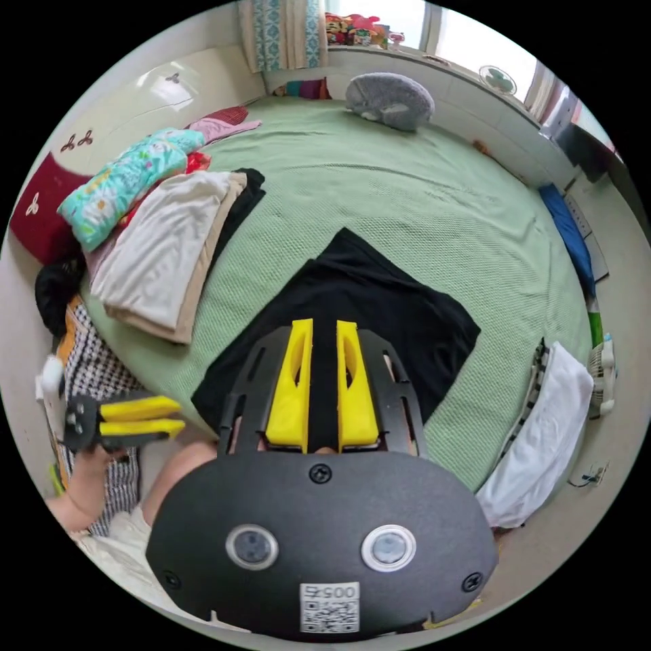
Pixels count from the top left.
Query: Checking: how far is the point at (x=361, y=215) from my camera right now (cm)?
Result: 35.5 centimetres
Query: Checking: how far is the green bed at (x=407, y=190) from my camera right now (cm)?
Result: 39.1 centimetres
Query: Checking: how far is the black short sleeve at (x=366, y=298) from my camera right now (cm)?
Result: 31.0 centimetres
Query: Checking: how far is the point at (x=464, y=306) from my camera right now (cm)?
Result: 30.0 centimetres
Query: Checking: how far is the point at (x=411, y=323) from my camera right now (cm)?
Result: 29.5 centimetres
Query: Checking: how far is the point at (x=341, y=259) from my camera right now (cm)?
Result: 33.1 centimetres
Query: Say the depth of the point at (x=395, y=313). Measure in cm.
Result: 30.1 centimetres
